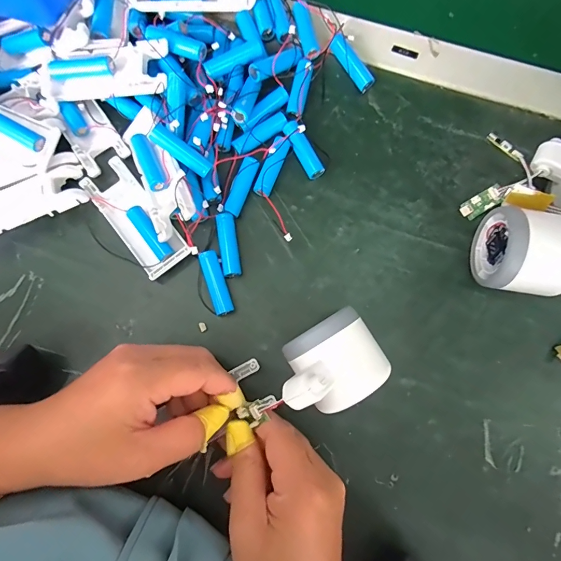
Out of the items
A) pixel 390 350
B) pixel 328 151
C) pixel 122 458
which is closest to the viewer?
pixel 122 458

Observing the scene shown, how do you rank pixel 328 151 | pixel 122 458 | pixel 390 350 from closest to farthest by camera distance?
1. pixel 122 458
2. pixel 390 350
3. pixel 328 151

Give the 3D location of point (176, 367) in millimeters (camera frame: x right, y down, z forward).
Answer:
(-61, 51, 218)

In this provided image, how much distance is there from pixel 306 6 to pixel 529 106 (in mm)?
212

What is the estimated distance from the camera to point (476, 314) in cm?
29.5

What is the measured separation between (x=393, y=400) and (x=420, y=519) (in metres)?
0.083

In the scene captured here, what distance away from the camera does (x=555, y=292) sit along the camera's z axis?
26.3cm

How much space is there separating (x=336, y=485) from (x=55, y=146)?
32.2cm

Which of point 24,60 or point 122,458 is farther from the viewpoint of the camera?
point 24,60

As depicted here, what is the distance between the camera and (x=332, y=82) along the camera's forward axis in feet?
1.088

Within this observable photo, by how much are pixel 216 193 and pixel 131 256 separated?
86mm

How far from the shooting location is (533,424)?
0.280 metres

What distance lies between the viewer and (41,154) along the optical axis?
0.966ft

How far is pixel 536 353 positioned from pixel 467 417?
74mm

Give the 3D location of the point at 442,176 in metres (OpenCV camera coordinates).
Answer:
(0.137, -0.089, 0.316)

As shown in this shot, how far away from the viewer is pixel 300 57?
0.322 m

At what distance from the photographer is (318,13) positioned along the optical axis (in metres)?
0.330

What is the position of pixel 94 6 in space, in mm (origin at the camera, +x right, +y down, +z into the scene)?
(-150, -221, 300)

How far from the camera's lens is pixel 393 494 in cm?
27.1

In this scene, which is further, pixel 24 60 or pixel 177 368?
pixel 24 60

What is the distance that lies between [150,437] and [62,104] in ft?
0.903

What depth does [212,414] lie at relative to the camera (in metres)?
0.237

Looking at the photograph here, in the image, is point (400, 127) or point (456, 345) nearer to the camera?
point (456, 345)
